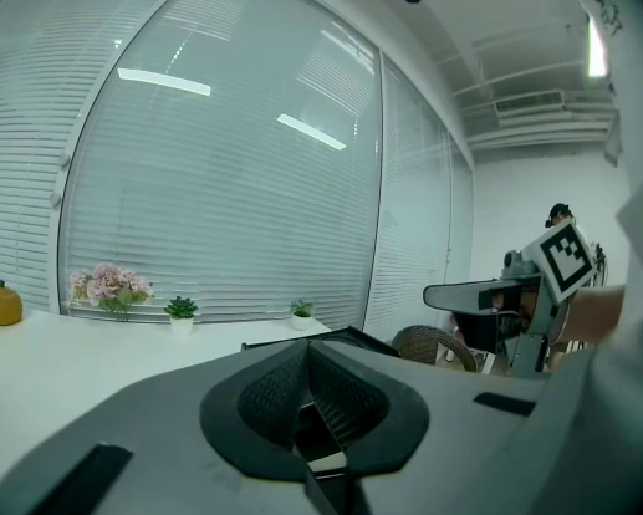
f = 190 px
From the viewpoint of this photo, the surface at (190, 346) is 32cm away.
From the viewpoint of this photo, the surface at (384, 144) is 82cm away.
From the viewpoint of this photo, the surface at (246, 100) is 44cm away.
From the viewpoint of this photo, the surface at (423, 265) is 112cm away.
